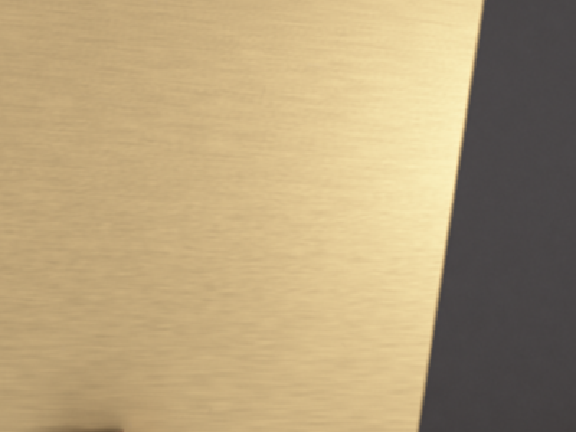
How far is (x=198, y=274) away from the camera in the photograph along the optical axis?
28.2cm

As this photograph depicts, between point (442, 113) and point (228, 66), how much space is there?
88 mm

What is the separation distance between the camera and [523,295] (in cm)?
126.0

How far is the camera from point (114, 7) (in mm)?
251

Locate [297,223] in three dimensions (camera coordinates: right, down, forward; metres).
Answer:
(0.003, 0.003, 0.286)

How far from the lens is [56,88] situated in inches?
9.97

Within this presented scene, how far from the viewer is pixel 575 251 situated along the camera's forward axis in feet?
4.135

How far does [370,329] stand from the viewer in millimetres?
304

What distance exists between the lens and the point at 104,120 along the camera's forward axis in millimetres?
260

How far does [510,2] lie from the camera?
3.698ft

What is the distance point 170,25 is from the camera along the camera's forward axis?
0.257 m

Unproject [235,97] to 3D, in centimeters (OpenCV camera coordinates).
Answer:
(-2.0, -4.5, 26.8)

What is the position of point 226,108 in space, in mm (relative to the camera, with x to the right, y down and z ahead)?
(-23, -41, 269)
